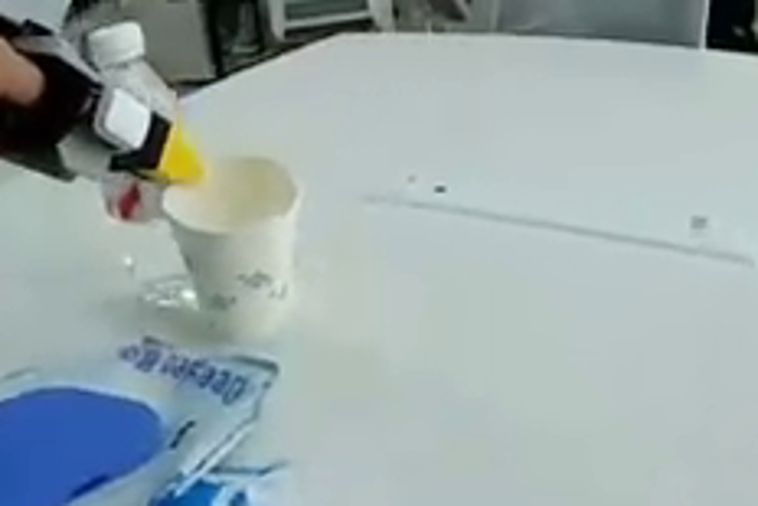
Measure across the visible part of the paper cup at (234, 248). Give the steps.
Real span ≈ 5.9 cm
Endpoints: (181, 248), (292, 248)
Apparent span = 292 - 181 = 111 px
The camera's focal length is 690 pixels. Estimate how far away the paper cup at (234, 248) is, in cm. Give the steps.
Depth = focal length · real span / apparent span = 690 · 5.9 / 111 = 36.7 cm
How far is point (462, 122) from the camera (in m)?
0.688
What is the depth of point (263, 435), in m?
0.325
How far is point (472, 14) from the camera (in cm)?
121.7
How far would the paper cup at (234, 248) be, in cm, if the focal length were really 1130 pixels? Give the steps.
Depth = focal length · real span / apparent span = 1130 · 5.9 / 111 = 60.1 cm
